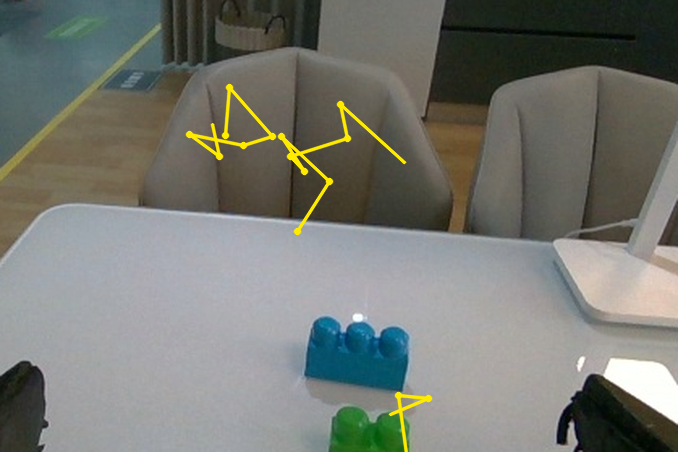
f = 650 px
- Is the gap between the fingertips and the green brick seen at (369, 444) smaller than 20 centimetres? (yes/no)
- No.
